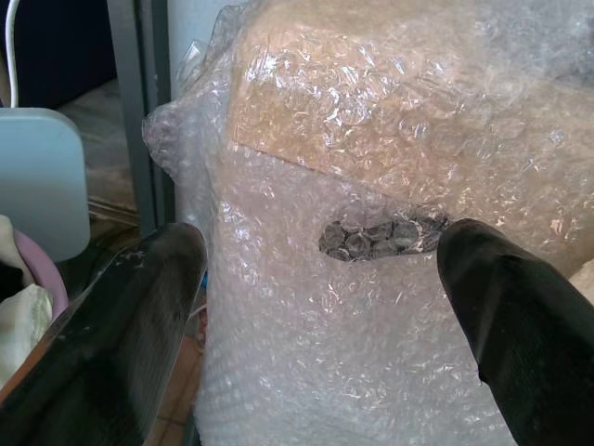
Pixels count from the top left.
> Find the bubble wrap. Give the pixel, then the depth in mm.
(370, 138), 134 mm
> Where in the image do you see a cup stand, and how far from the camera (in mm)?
This photo doesn't show any cup stand.
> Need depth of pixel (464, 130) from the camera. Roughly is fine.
It's 122 mm away.
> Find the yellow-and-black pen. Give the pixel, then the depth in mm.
I don't see the yellow-and-black pen anywhere in the frame.
